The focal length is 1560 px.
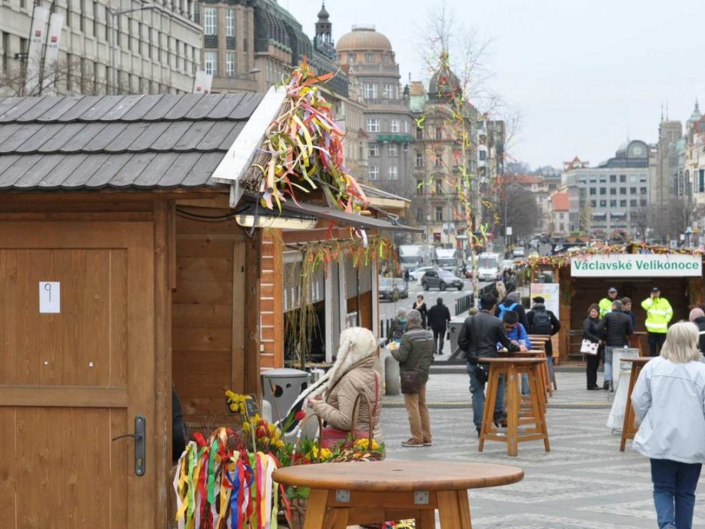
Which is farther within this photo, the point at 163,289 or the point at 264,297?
the point at 264,297

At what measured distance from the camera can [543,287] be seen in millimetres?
31258

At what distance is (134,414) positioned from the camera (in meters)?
8.19

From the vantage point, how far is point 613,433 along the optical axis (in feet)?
62.1

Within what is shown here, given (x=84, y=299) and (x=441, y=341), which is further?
(x=441, y=341)

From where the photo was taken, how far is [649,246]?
103ft

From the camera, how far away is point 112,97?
9306mm

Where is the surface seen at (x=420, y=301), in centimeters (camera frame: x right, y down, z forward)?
(159, 87, 3621)

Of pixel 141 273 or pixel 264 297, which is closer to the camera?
pixel 141 273

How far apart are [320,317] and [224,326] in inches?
425

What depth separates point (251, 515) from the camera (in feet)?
28.6

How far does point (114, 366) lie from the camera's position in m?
8.23

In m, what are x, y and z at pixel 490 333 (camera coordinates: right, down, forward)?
(1.59, 0.79, 17.94)

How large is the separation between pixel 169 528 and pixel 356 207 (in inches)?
89.5

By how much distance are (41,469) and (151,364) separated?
2.82 feet

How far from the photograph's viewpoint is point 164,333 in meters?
8.21

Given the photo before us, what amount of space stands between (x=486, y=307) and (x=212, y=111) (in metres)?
10.0

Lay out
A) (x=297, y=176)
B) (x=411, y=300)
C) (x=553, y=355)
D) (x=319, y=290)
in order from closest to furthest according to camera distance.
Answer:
1. (x=297, y=176)
2. (x=319, y=290)
3. (x=553, y=355)
4. (x=411, y=300)

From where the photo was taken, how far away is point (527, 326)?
84.2ft

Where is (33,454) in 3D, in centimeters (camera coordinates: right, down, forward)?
(-171, 102, 835)

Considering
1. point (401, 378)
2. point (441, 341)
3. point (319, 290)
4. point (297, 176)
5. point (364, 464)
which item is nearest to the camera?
point (364, 464)

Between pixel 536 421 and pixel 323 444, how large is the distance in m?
7.09

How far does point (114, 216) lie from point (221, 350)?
2241 millimetres
